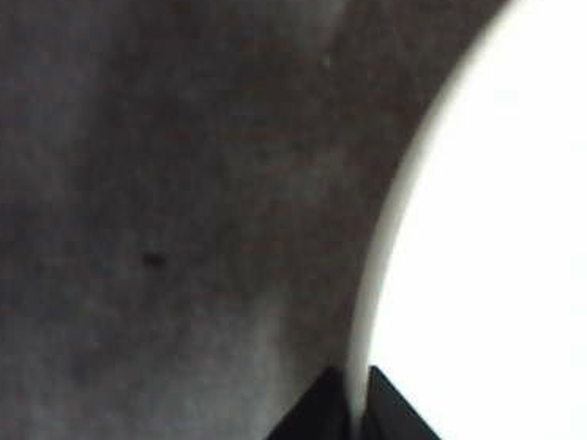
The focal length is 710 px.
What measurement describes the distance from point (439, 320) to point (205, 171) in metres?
0.049

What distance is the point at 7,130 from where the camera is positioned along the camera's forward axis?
0.371 feet

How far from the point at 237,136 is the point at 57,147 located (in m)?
0.031

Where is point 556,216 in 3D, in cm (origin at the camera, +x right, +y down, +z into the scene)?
(4.9, -0.1, 13.0)

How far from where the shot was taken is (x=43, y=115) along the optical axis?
4.54 inches

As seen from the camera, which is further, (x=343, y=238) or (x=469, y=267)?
(x=343, y=238)

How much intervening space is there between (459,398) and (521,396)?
16mm

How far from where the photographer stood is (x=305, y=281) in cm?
14.5

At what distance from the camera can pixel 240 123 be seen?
131 mm

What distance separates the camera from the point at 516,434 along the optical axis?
13.3 cm

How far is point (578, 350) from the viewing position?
13.7 cm

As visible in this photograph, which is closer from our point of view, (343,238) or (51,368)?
(51,368)

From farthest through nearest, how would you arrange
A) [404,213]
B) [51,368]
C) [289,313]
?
[289,313] → [51,368] → [404,213]

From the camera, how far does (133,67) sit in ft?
0.394

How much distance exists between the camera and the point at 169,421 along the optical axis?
136 millimetres

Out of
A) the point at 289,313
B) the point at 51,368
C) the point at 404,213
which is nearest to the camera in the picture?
the point at 404,213

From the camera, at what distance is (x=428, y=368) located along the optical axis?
0.120 m

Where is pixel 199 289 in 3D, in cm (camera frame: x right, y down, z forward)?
(-1.7, 1.3, 13.4)

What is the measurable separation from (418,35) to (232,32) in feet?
0.135

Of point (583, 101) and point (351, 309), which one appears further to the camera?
point (351, 309)

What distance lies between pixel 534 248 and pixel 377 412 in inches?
1.88

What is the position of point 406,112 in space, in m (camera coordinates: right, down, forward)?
(0.024, -0.022, 0.148)

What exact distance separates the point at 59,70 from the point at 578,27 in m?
0.087
